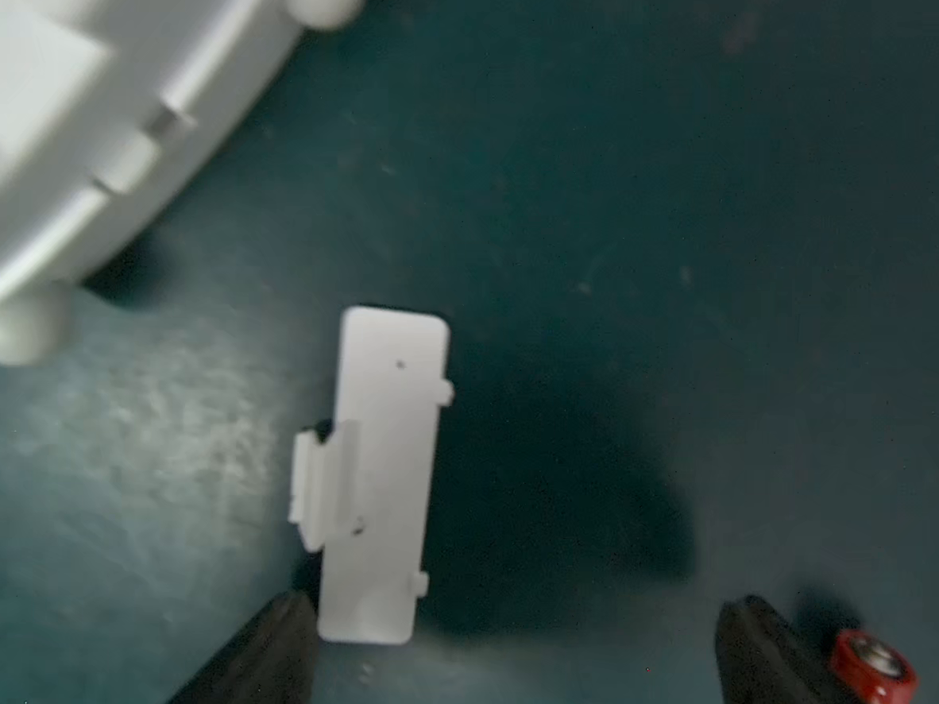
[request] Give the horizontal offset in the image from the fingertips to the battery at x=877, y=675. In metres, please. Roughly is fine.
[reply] right 0.07 metres
